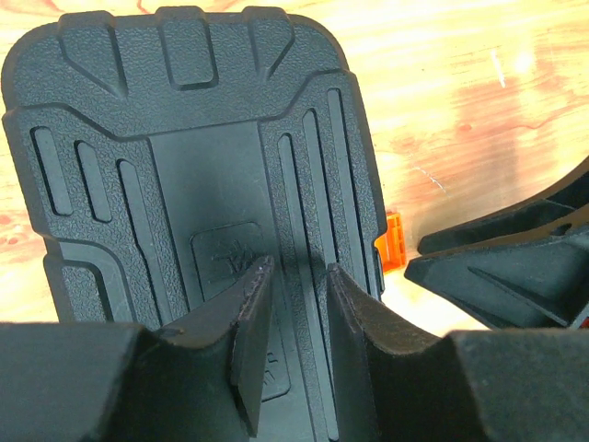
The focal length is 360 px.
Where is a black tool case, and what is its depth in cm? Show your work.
Pixel: (189, 143)
Endpoints: (43, 237), (384, 216)
Size in pixels = sqrt((384 - 43)^2 + (237 - 216)^2) = 342 px
True size: about 13.4 cm
Depth = focal length * true size / size in pixels = 360 * 13.4 / 342 = 14.1 cm
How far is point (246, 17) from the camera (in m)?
0.14
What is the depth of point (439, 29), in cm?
23.0
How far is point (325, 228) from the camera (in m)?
0.15
